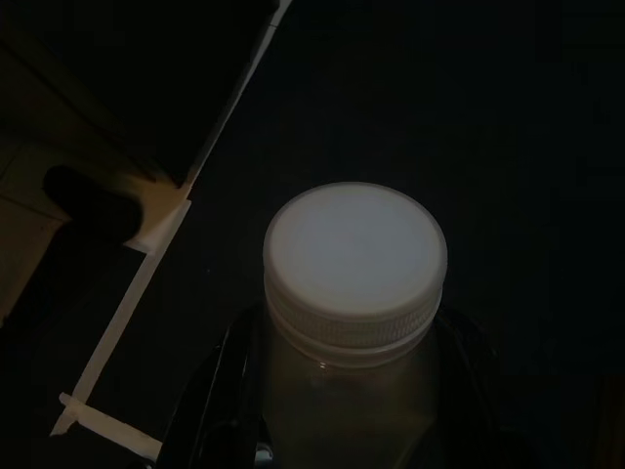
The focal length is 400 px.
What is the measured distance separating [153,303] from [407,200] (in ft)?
1.30

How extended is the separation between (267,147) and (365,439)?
15.64 inches

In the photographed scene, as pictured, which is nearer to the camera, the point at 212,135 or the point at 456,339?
the point at 456,339

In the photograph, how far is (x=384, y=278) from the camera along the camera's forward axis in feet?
0.23

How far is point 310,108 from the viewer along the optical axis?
0.45 metres

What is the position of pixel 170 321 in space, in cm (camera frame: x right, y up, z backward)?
(-15.0, -9.7, -41.6)

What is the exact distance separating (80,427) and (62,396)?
3.8 cm

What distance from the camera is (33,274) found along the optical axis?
449mm

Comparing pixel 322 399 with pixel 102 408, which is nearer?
pixel 322 399

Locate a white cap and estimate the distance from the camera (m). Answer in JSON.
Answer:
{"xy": [353, 260], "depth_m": 0.072}

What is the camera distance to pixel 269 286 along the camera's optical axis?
2.91 inches

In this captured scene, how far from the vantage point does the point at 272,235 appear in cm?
7.7

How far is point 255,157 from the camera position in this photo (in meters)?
0.45

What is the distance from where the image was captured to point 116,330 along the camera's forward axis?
420 millimetres

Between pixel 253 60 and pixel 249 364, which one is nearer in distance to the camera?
pixel 249 364

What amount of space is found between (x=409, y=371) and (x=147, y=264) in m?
0.41

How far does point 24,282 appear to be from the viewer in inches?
17.63

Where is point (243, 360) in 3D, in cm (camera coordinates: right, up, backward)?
(-1.3, -2.5, -7.7)
